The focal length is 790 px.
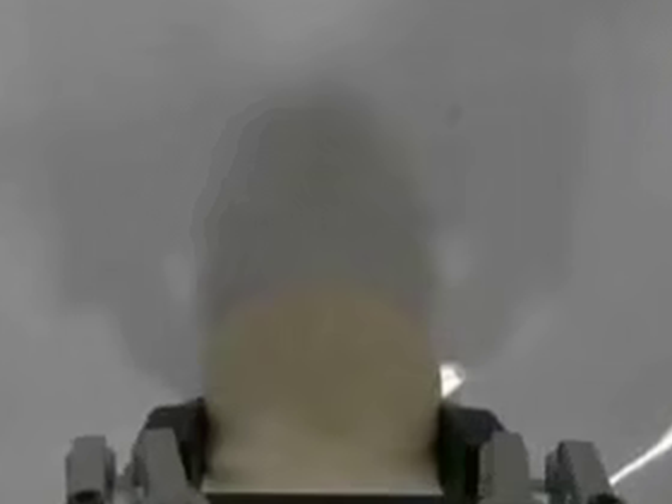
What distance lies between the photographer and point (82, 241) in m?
0.234

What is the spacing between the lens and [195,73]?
0.757 ft

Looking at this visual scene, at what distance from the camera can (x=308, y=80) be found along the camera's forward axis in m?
0.233

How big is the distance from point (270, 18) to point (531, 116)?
8.4 cm

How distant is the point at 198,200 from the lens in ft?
0.771

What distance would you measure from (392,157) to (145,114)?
7.5 cm

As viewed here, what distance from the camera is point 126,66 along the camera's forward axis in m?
0.229

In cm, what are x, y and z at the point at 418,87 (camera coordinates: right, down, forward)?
(2.4, -4.9, 23.6)

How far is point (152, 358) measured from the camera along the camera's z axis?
0.785 ft

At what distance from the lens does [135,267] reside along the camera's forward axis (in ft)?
0.773

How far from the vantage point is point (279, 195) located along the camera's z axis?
0.776 ft

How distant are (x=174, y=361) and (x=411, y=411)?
7.5 centimetres

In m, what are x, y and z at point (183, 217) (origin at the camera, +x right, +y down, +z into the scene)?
(-0.046, -0.011, 0.235)

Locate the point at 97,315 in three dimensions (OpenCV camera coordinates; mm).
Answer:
(-73, 19, 236)

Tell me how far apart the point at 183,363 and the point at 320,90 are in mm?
94

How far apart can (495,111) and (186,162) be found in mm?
94

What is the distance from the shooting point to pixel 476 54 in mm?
236

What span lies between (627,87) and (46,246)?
0.180 m
